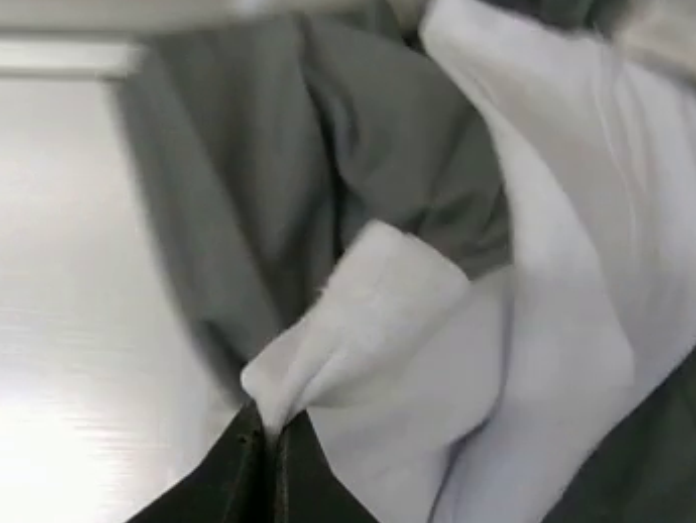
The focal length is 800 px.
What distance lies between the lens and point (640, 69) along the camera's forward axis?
1.200 feet

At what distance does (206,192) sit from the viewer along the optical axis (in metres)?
0.34

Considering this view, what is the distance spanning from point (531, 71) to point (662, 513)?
0.19m

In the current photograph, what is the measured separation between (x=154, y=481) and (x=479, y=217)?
22.6 centimetres

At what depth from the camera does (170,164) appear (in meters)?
0.34

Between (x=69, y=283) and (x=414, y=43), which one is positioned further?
(x=69, y=283)

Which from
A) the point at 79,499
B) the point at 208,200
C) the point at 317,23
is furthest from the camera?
the point at 79,499

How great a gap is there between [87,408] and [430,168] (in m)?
0.23

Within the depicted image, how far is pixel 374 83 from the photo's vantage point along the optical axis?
372 mm

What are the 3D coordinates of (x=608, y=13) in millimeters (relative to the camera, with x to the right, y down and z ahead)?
(125, -119, 397)

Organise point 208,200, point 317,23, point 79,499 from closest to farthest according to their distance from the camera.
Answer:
point 208,200
point 317,23
point 79,499

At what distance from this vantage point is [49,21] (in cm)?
45.0

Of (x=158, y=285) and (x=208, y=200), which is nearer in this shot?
(x=208, y=200)

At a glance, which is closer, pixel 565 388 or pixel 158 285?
pixel 565 388

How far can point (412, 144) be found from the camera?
35.7 cm

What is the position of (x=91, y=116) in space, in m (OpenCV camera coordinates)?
(-0.151, -0.086, 0.466)

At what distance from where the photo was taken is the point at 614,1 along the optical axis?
396 millimetres

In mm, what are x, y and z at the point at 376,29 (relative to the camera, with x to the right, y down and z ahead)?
(13, -110, 385)

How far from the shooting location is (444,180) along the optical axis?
35.3cm

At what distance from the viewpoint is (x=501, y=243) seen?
13.66 inches

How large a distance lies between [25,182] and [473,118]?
10.29 inches

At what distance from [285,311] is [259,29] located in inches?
5.15

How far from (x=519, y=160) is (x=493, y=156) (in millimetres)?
29
